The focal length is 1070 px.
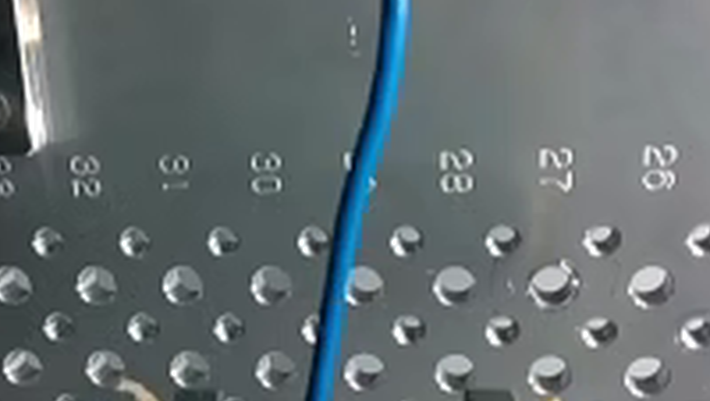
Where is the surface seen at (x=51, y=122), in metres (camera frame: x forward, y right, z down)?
(0.230, -0.065, -0.017)

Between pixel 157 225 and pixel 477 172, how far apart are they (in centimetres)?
7.0

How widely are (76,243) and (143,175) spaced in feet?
0.074

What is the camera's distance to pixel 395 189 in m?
0.224

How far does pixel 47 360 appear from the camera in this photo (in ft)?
0.794

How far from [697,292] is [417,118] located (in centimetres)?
6.8

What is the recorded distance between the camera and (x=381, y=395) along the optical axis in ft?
0.770

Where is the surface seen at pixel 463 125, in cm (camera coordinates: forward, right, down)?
(22.0, 2.2, -1.5)

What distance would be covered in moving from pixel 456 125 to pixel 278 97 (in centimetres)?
3.7

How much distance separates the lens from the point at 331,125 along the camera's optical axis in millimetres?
223

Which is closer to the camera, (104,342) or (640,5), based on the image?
(640,5)

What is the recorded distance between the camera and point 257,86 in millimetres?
223

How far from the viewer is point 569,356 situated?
0.747ft

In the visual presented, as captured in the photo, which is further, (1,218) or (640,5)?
(1,218)

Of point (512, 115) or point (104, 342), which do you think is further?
point (104, 342)

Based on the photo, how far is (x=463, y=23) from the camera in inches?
8.48

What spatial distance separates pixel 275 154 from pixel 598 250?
0.230 ft

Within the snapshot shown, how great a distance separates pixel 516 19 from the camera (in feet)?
0.703

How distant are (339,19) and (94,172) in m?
0.062

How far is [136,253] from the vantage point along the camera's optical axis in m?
0.234

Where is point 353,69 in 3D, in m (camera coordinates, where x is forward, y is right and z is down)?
(0.220, 0.000, -0.026)
